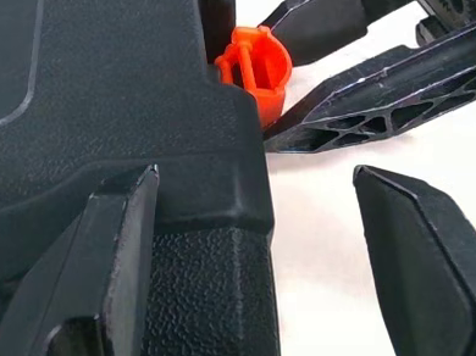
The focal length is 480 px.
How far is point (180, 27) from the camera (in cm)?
13.6
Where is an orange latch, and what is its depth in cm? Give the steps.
Pixel: (255, 64)
Endpoints: (232, 40), (285, 98)
Size in the image = √((285 − 232)² + (98 − 40)²) = 79 px
True size ≈ 2.4 cm
Distance = focal length × true size / size in the image = 480 × 2.4 / 79 = 14.6 cm
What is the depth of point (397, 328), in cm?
8.2
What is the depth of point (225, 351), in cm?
9.4
